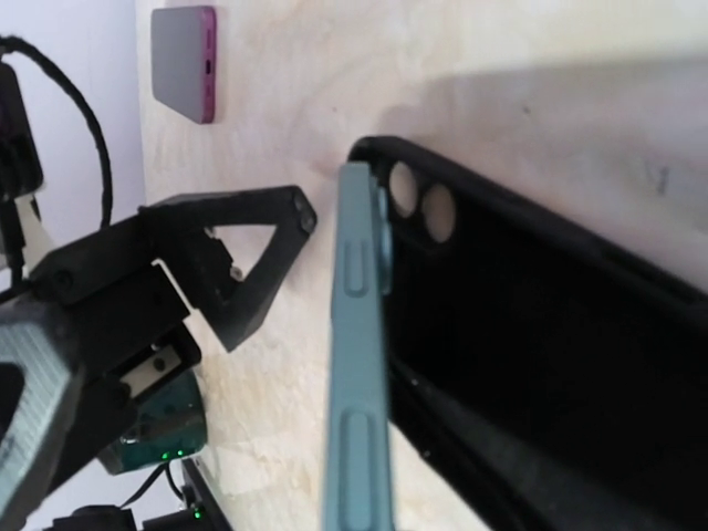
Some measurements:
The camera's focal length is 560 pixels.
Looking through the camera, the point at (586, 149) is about 107 millimeters away.
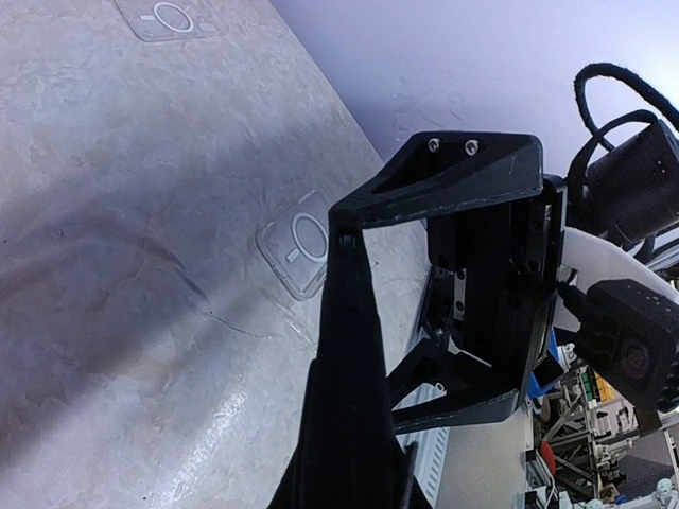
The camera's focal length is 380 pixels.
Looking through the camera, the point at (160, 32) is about 308 millimeters away.
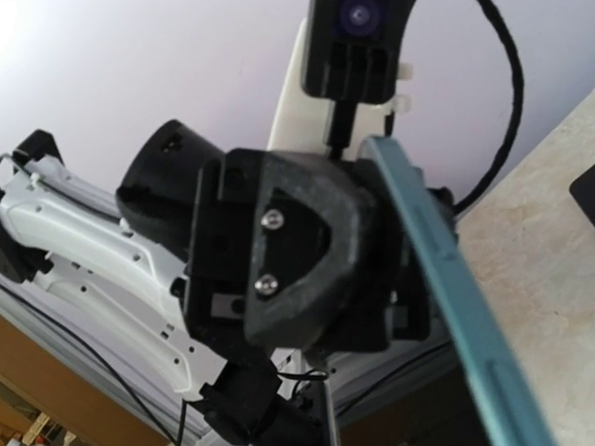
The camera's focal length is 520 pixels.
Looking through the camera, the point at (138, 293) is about 350 millimeters away.
